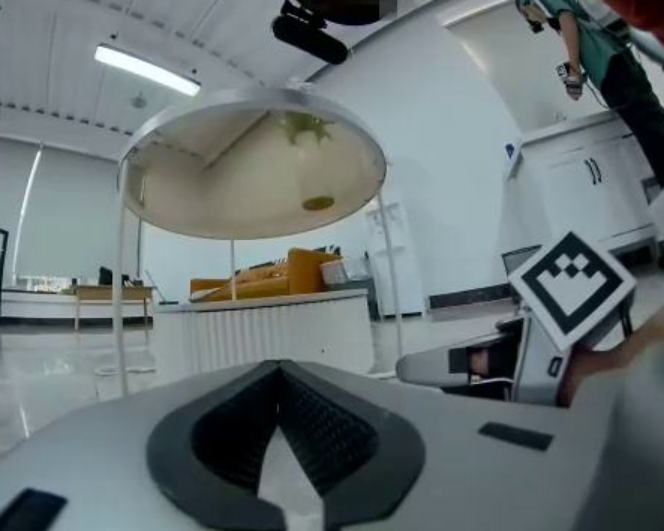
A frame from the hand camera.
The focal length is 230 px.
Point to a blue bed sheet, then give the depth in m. I can't find the blue bed sheet in this picture.
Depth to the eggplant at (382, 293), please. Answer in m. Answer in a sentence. I don't see any eggplant in this image.
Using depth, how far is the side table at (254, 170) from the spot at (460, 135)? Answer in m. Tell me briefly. roughly 1.762 metres
